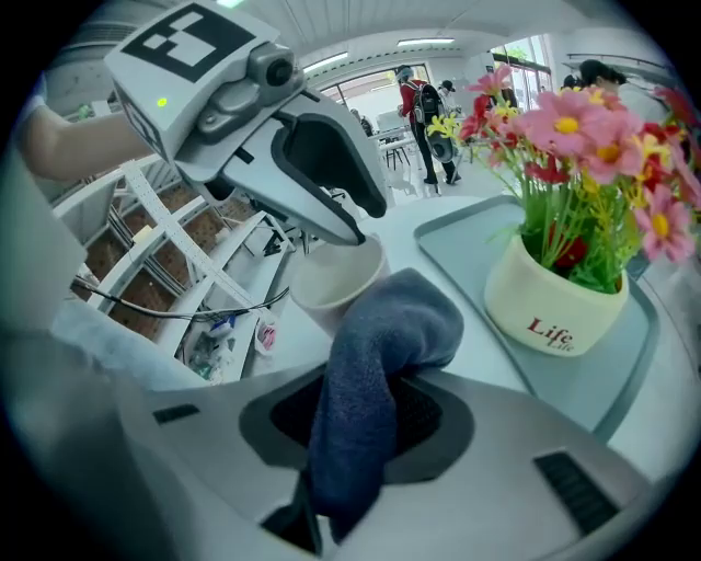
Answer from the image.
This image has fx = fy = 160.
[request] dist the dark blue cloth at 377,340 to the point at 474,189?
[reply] 224.0 cm
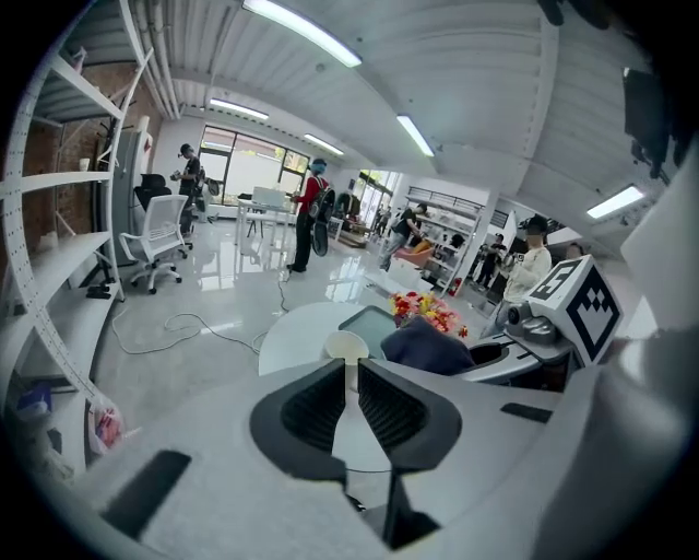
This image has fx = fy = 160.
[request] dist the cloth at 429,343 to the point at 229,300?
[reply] 165.7 cm
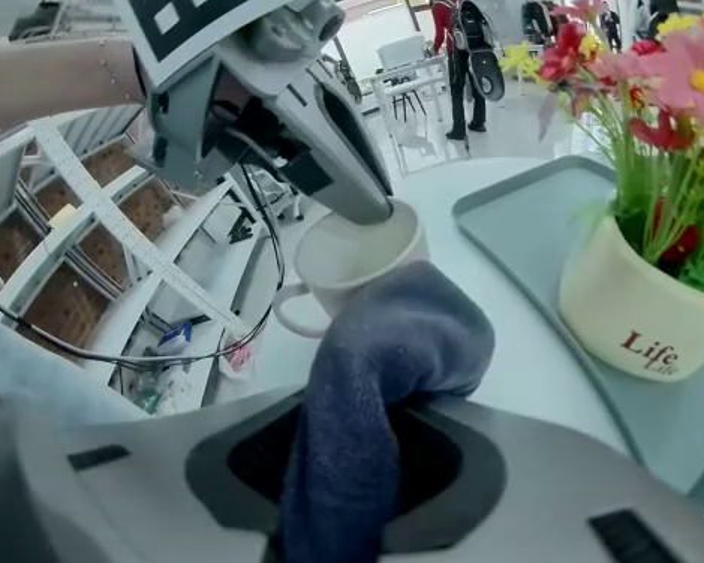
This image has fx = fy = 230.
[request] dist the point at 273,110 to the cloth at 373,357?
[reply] 10.2 cm
